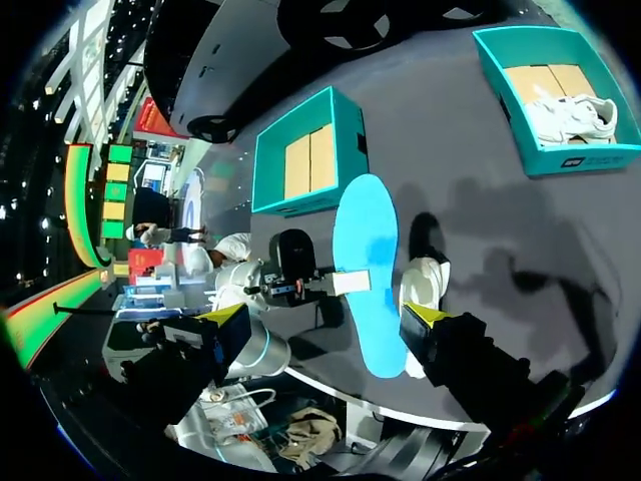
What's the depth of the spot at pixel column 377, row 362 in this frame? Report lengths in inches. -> 8.7 in or so.
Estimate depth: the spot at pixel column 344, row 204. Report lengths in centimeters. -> I'd say 27.5 cm.
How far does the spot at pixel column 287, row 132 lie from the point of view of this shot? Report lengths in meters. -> 0.699 m, roughly.
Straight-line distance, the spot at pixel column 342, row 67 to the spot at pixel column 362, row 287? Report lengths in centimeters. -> It's about 214.4 cm.
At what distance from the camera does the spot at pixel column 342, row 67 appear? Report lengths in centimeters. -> It's roughly 160.9 cm from the lens.
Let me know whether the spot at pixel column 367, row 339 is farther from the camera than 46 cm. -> no
